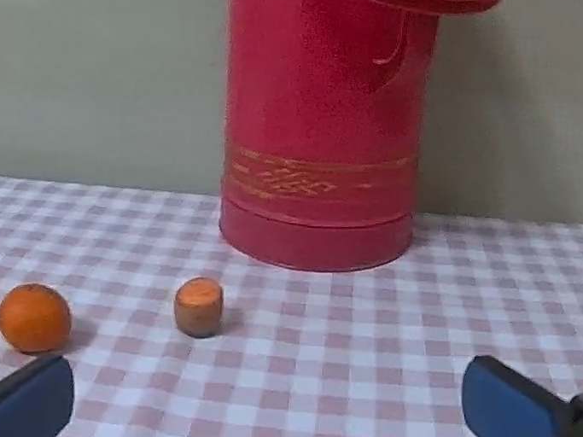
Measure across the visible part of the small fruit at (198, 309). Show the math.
Real span ≈ 3.5 cm
Endpoints: (198, 277), (198, 338)
Apparent span = 338 − 277 = 61 px
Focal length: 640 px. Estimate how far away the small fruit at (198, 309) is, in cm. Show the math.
Distance = focal length × real span ÷ apparent span = 640 × 3.5 ÷ 61 = 36.7 cm
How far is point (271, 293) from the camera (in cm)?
41.8
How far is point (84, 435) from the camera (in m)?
0.283
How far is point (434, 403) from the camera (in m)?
0.317
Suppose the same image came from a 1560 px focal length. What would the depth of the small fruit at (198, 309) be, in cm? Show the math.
Distance = focal length × real span ÷ apparent span = 1560 × 3.5 ÷ 61 = 89.5 cm
